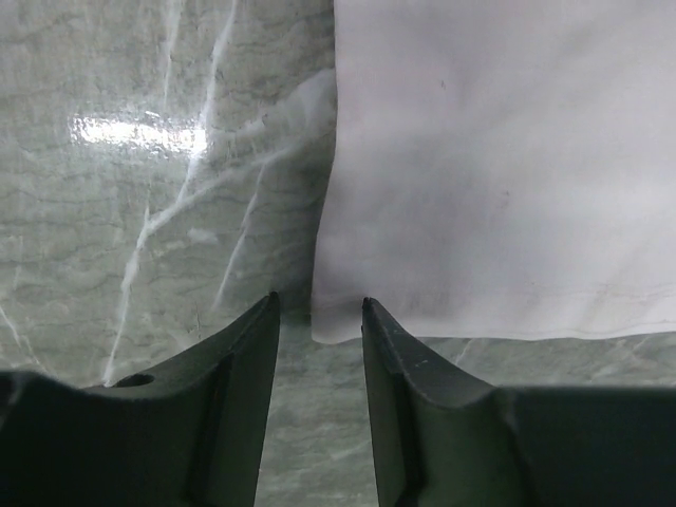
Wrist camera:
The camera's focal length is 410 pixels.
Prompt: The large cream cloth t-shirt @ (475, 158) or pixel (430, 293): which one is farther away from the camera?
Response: I'd go with pixel (430, 293).

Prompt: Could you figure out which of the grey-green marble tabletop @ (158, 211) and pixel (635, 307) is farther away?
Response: I think pixel (635, 307).

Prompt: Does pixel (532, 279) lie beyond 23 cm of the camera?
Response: no

